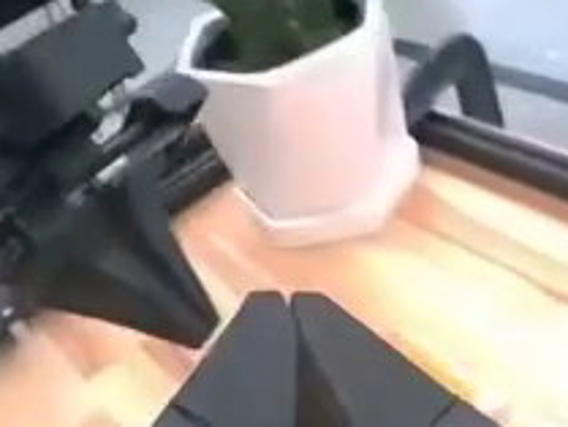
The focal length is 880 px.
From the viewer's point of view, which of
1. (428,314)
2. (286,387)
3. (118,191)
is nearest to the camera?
(286,387)

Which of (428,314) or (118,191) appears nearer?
(118,191)

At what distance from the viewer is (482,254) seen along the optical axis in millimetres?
547

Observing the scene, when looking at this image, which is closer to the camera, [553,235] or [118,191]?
[118,191]

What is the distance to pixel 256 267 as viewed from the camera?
0.606 metres

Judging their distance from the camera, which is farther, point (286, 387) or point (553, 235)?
point (553, 235)

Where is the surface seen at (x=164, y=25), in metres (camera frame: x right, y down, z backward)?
(-0.472, -0.731, -3.383)

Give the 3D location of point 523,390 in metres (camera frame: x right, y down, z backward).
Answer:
(0.119, 0.089, -0.460)

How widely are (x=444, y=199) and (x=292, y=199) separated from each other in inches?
4.09

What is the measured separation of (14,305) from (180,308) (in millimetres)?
303

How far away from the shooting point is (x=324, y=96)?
0.530m

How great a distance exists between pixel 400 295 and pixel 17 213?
27.1 cm

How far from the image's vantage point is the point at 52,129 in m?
0.342

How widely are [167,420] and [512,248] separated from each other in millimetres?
494

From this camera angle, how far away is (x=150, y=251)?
36.5 centimetres

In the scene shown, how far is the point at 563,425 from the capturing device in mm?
436

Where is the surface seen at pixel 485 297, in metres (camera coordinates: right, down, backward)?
(0.113, 0.048, -0.518)

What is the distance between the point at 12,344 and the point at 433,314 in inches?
11.95

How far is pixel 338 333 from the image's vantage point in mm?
93

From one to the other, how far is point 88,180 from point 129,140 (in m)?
0.041

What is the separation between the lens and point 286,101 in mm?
524

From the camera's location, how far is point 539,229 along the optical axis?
54.9 cm

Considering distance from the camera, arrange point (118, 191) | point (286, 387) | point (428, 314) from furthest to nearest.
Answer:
point (428, 314), point (118, 191), point (286, 387)
